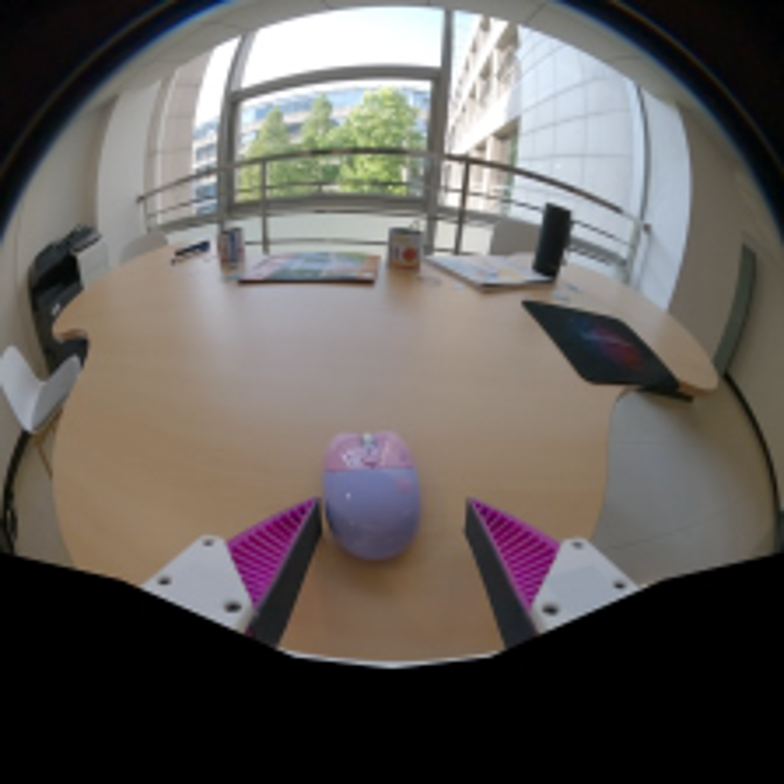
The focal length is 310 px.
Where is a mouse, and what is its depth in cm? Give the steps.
Location: (372, 481)
Endpoints: (327, 495), (418, 495)
Size in pixels = 418 − 327 = 91 px
Physical size ≈ 5.4 cm
Depth = focal length × physical size ÷ size in pixels = 310 × 5.4 ÷ 91 = 18.4 cm
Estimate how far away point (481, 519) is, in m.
0.13
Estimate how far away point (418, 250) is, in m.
0.57
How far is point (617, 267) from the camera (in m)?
1.70
